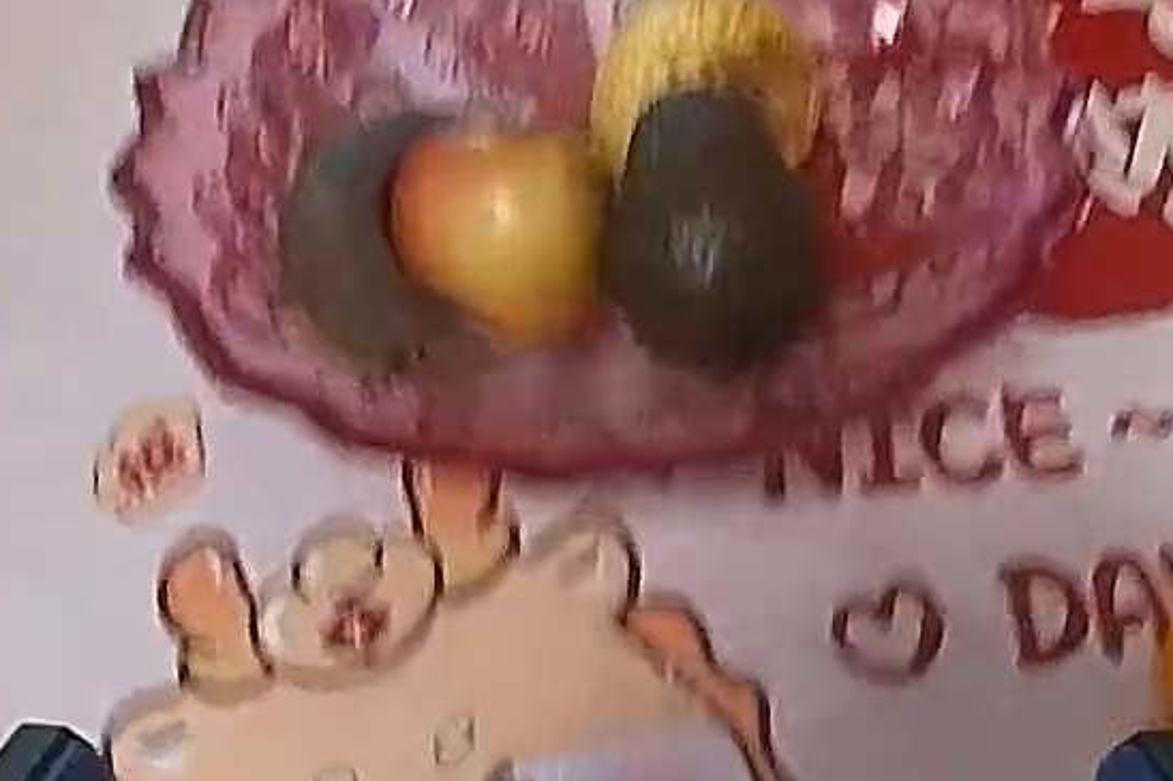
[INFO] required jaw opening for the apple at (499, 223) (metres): 0.05
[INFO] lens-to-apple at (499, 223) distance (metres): 0.34
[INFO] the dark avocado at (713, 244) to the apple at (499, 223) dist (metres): 0.06
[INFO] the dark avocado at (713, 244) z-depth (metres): 0.33
